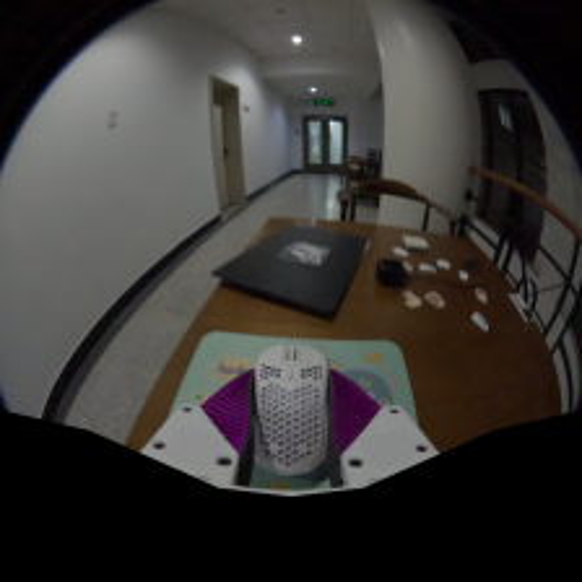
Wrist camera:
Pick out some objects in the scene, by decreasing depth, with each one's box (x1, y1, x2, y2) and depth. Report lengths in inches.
- glass double door: [304, 117, 348, 174]; 215.0 in
- wooden chair: [351, 179, 460, 236]; 44.8 in
- black laptop: [213, 226, 369, 317]; 16.3 in
- small black box: [377, 260, 408, 286]; 14.6 in
- small sticker: [403, 291, 424, 309]; 14.0 in
- small sticker: [424, 291, 444, 309]; 14.0 in
- small sticker: [470, 312, 488, 333]; 11.8 in
- green mouse pad: [171, 333, 418, 491]; 9.8 in

